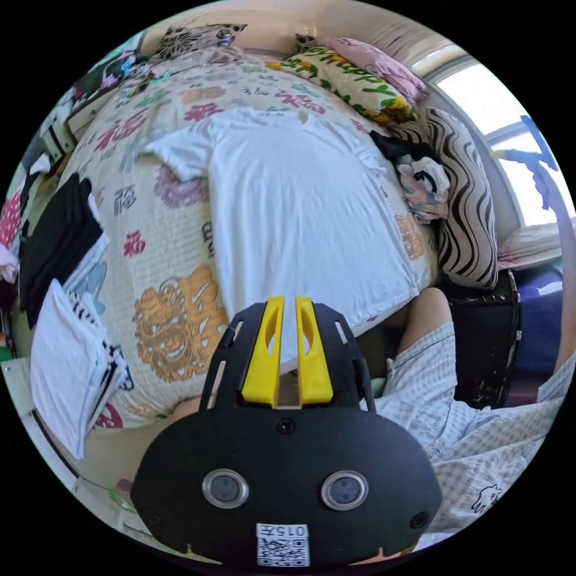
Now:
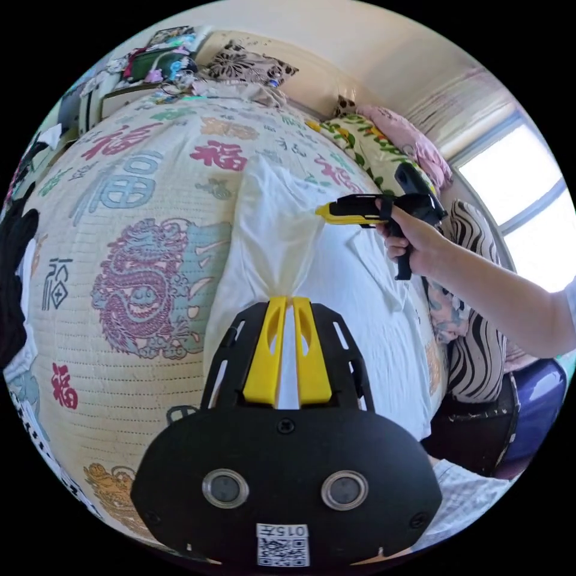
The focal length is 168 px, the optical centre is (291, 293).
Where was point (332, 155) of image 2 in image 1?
[293, 86]
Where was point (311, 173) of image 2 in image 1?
[272, 105]
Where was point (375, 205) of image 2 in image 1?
moved
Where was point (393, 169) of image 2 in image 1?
[358, 87]
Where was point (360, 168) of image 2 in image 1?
[327, 91]
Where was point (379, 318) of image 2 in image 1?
[333, 181]
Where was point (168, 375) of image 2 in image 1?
[201, 209]
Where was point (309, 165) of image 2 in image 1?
[270, 100]
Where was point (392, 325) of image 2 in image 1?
[347, 188]
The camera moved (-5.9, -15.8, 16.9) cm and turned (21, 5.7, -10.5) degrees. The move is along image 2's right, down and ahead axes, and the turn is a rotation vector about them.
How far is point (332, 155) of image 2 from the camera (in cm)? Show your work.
Match in image 1: (293, 86)
Lens distortion: too large to triangulate
Depth by eye ≈ 56.1 cm
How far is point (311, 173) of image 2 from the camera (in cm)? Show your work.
Match in image 1: (272, 105)
Lens distortion: too large to triangulate
Depth by eye ≈ 37.0 cm
